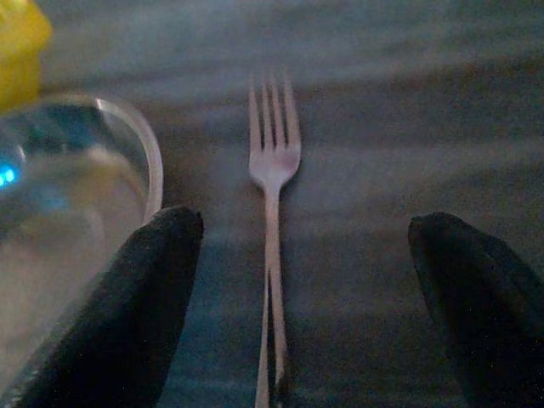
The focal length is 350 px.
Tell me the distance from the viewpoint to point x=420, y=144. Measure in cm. 13.1
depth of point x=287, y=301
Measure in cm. 11.0
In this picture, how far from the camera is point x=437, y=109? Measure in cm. 13.8
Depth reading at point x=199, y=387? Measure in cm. 10.2
